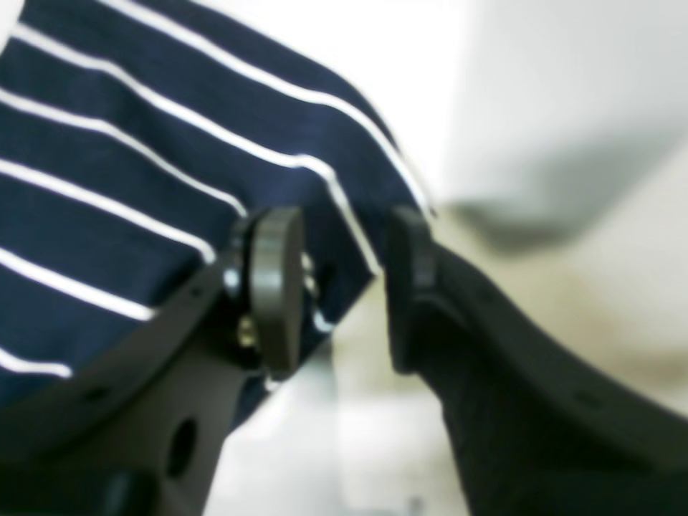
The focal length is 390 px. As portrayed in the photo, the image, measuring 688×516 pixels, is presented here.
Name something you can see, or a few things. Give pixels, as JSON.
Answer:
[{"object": "table", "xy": [668, 251]}]

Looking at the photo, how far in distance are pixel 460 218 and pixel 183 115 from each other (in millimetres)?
119

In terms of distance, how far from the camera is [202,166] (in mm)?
150

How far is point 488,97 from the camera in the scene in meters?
0.16

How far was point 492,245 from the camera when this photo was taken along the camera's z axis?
164 mm

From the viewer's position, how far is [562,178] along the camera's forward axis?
16.1 centimetres

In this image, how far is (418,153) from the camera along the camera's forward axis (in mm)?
160

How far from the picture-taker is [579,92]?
0.16 m

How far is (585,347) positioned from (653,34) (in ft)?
0.42

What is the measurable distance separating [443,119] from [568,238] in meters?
0.07

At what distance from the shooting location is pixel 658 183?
16.1cm

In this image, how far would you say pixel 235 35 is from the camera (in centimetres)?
15.7

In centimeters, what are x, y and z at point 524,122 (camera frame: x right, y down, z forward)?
(7.3, -5.5, 15.9)

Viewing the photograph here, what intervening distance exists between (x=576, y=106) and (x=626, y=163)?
0.101 feet

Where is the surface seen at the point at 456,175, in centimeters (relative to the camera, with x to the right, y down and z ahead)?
(4.6, -3.4, 16.1)
